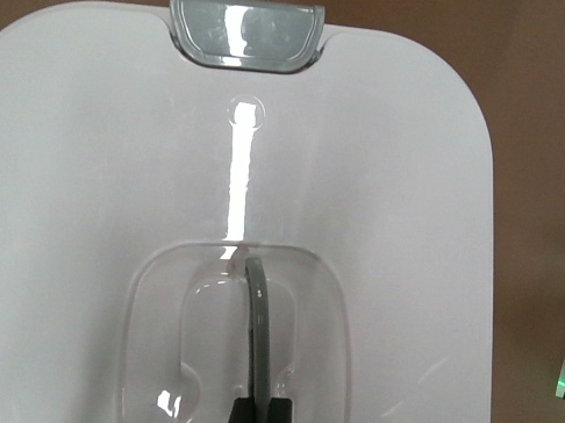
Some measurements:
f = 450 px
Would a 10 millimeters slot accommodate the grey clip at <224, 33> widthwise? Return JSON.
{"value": false}
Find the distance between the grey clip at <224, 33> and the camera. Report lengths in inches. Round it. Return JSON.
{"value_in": 7}
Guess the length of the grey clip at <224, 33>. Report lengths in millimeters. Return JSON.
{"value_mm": 59}
